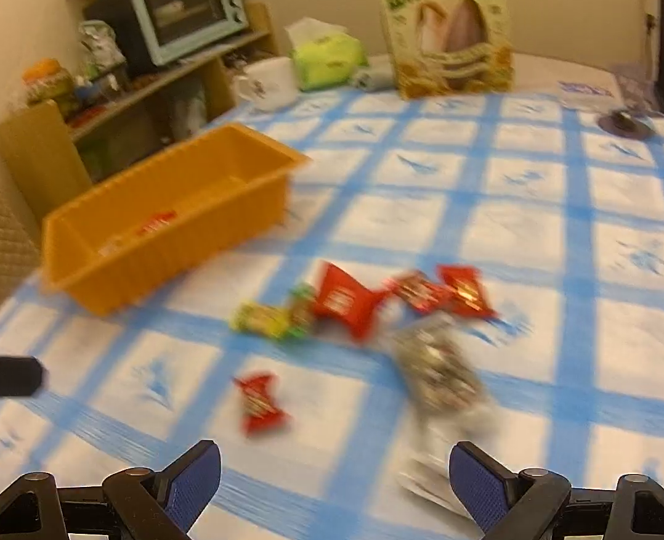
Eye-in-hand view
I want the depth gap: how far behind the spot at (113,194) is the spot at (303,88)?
Around 12 in

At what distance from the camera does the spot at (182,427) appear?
Around 11 in

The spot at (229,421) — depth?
Around 11 in

